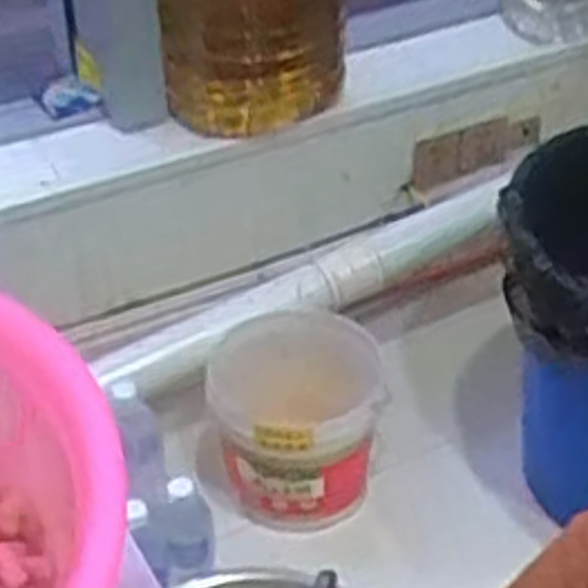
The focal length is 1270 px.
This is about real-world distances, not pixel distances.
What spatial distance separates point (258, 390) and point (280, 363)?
2.05 inches

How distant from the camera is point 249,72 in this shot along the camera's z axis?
1788 mm

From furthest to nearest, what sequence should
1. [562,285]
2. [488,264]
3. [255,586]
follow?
1. [488,264]
2. [255,586]
3. [562,285]

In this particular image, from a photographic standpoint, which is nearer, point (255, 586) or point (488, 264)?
point (255, 586)

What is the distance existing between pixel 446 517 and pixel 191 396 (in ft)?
1.43

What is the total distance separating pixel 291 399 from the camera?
5.987 feet

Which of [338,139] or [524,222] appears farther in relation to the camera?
[338,139]

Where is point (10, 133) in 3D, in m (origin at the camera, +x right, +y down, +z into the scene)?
(-0.423, -0.240, 1.918)

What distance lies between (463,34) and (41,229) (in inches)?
28.59

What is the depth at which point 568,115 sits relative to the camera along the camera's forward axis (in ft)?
6.81

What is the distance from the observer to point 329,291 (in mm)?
1872

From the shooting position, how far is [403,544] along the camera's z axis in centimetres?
182.8

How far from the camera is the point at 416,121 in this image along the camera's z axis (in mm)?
1976

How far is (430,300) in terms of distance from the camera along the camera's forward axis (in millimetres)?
2059

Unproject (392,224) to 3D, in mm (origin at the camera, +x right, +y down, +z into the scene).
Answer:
(151, -106, 1935)

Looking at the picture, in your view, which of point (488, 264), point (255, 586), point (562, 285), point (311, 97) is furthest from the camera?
point (488, 264)

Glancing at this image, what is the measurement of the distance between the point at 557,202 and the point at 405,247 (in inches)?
17.73

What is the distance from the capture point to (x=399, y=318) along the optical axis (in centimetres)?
202.5

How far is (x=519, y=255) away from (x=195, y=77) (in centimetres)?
55.9

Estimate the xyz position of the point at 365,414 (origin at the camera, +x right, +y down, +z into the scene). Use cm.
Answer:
(9.2, 15.5, 162.4)

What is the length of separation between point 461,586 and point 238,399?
17.72 inches

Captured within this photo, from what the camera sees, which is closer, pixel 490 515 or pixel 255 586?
pixel 255 586

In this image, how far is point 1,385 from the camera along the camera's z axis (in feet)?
2.18
